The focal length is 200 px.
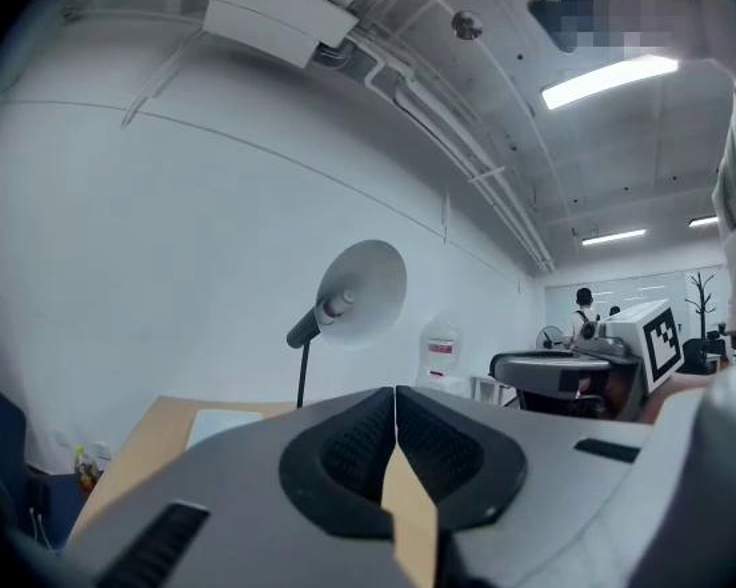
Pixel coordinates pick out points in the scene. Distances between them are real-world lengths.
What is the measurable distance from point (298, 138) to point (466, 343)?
2.292 m

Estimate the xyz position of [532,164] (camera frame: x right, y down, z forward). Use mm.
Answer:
(2438, -1944, 2094)

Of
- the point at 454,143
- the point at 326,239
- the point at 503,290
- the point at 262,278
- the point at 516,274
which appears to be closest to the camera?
the point at 262,278

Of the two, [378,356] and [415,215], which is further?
[415,215]

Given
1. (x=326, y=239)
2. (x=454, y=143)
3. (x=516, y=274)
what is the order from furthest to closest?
(x=516, y=274) > (x=454, y=143) > (x=326, y=239)

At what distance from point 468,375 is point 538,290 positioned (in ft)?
10.823

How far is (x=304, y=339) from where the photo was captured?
402mm

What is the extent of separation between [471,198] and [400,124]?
130.0 centimetres

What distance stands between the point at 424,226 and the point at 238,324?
158.1 centimetres

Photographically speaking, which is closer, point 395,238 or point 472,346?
point 395,238

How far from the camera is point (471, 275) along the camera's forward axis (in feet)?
6.794

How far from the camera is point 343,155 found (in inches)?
50.48

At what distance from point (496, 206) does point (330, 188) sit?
6.312 ft

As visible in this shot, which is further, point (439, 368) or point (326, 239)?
point (439, 368)

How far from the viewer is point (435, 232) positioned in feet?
5.820

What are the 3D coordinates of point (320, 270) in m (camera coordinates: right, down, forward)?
(-0.276, -0.138, 1.158)

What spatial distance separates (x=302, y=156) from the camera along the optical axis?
1.113m

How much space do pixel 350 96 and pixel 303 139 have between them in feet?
2.671

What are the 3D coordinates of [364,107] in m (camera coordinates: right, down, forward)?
(-0.072, -1.704, 1.428)

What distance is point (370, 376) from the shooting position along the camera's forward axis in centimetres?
128.1

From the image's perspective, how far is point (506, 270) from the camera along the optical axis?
2.704 meters

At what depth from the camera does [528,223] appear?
2.094 m

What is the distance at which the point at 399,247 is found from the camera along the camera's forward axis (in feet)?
4.940
